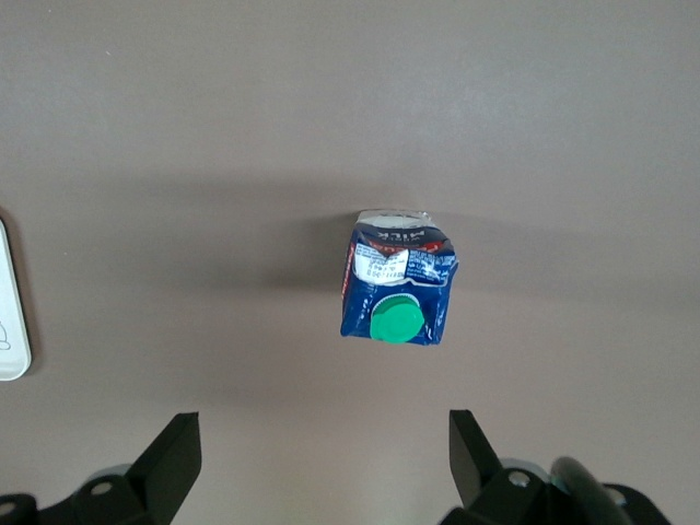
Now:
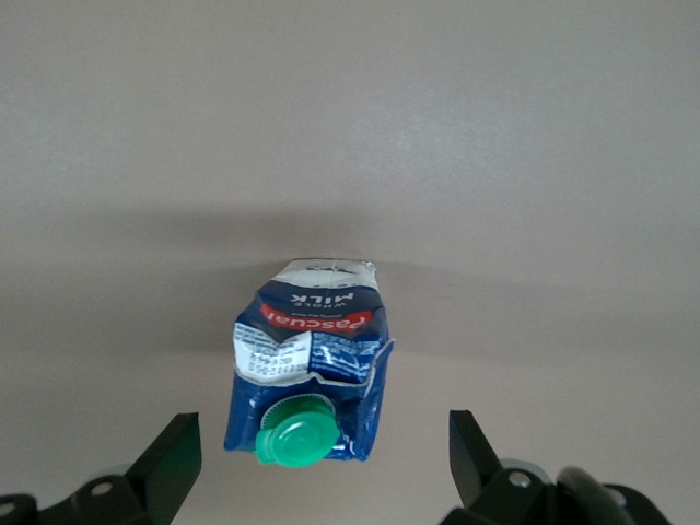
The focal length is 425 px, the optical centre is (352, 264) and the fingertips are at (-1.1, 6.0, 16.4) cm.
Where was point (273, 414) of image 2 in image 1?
[381, 305]
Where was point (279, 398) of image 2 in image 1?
[385, 295]
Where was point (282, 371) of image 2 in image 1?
[389, 276]
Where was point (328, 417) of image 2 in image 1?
[417, 309]
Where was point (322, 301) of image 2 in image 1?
[401, 236]
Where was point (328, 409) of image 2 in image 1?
[416, 305]
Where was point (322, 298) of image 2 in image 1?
[400, 234]
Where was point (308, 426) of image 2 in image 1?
[404, 314]
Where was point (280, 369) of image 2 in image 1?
[388, 274]
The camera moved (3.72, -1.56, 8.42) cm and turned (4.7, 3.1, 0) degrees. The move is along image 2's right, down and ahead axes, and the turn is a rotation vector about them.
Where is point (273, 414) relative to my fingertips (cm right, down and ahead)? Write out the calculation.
Match in image 1: (381, 305)
Lens distortion: small
Corrected for the turn = (381, 305) rotated by (-4.7, -3.1, 0) degrees = (358, 340)
Disparity in x = 358 - 273 = 85 px
Pixels from centre = 358 - 352 = 6 px
Depth = (focal length * move right - pixels from centre * move ahead) / disparity = (425 * 3.72 - 6 * 8.42) / 85 = (1581 - 50.52) / 85 = 1530.48 / 85 = 18.0 cm
Right of the camera = (x - centre x) * depth / focal length = (273 - 352) * 18.0 / 425 = -3.3 cm
Down from the camera = (y - centre y) * depth / focal length = (414 - 264) * 18.0 / 425 = 6.4 cm
From the fingertips = (right, down, depth) - fingertips = (-3.3, 6.4, 18.0) - (-1.1, 6.0, 16.4) = (-2.2, 0.4, 1.6) cm
Is that point where the fingertips would close? no
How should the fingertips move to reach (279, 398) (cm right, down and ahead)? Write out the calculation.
Match in image 1: (385, 295)
Lens distortion: small
Corrected for the turn = (385, 295) rotated by (-4.7, -3.1, 0) degrees = (362, 330)
Disparity in x = 362 - 279 = 83 px
Pixels from centre = 362 - 352 = 10 px
Depth = (focal length * move right - pixels from centre * move ahead) / disparity = (425 * 3.72 - 10 * 8.42) / 83 = (1581 - 84.2) / 83 = 1496.8 / 83 = 18.0 cm
Right of the camera = (x - centre x) * depth / focal length = (279 - 352) * 18.0 / 425 = -3.1 cm
Down from the camera = (y - centre y) * depth / focal length = (398 - 264) * 18.0 / 425 = 5.7 cm
From the fingertips = (right, down, depth) - fingertips = (-3.1, 5.7, 18.0) - (-1.1, 6.0, 16.4) = (-2.0, -0.3, 1.6) cm
Is that point where the fingertips would close? no
